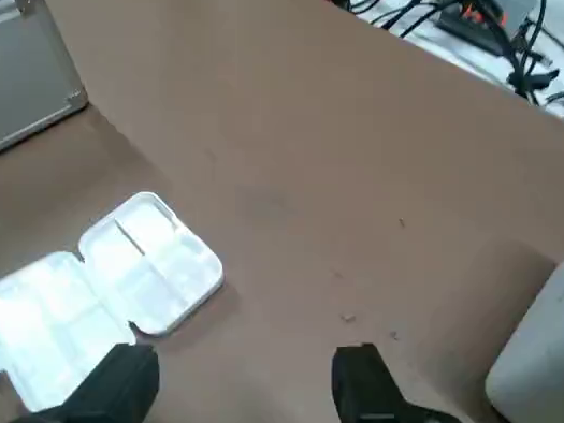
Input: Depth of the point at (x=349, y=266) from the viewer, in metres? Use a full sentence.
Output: The depth of the point at (x=349, y=266) is 0.337m.
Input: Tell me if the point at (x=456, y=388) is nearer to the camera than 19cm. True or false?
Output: false
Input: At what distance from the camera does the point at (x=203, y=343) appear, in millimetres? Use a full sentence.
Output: From the viewpoint of this photo, the point at (x=203, y=343) is 297mm away.
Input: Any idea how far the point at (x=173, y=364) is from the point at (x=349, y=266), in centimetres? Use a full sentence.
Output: The segment joining the point at (x=173, y=364) and the point at (x=349, y=266) has a length of 15.3cm.
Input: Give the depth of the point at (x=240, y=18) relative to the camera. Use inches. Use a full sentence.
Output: Along the camera's viewing axis, the point at (x=240, y=18) is 21.4in out.
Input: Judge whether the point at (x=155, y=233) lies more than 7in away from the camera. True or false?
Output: true
